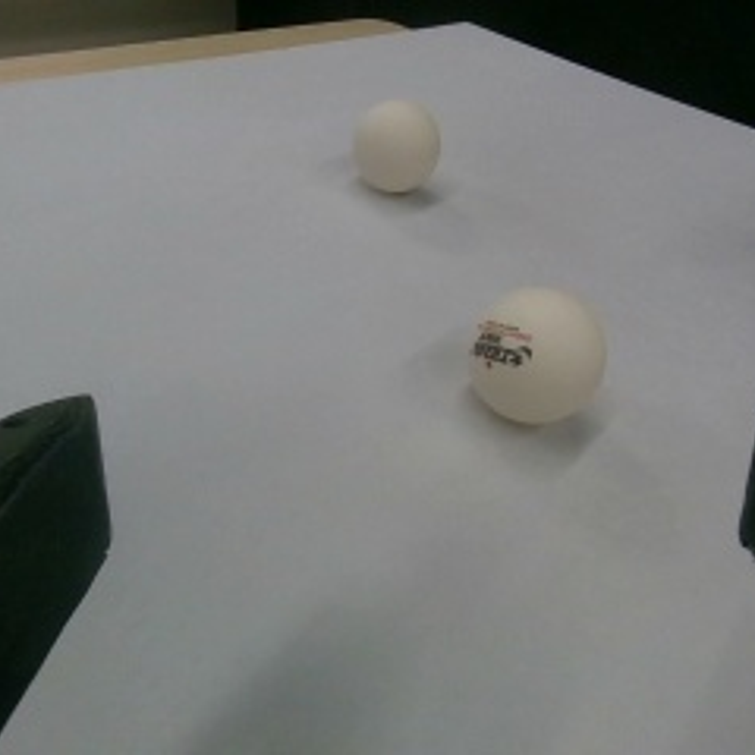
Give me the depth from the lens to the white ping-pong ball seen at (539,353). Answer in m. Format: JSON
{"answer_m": 0.184}
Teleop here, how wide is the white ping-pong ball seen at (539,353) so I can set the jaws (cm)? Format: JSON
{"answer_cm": 3.7}
